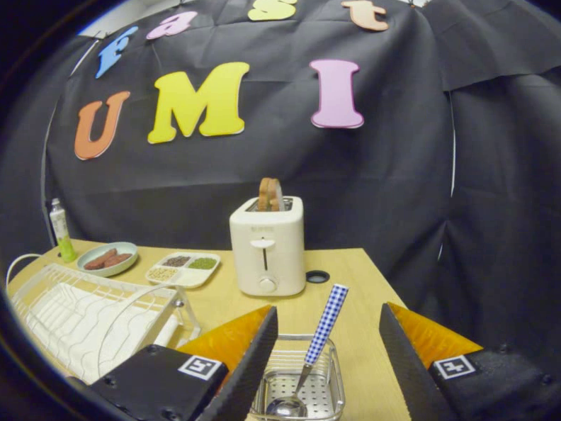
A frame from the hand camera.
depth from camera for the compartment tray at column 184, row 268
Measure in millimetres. 523
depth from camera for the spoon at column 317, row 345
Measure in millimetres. 144
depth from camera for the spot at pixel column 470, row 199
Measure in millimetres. 535
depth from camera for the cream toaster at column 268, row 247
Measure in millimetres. 376
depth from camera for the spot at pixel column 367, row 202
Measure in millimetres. 680
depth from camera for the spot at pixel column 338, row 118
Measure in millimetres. 635
